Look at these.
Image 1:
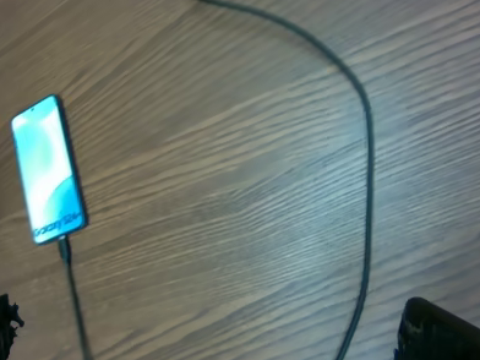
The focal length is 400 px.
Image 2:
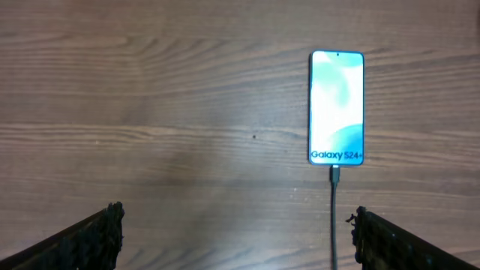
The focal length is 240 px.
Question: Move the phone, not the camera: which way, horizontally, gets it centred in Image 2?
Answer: Left

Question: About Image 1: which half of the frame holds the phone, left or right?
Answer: Left

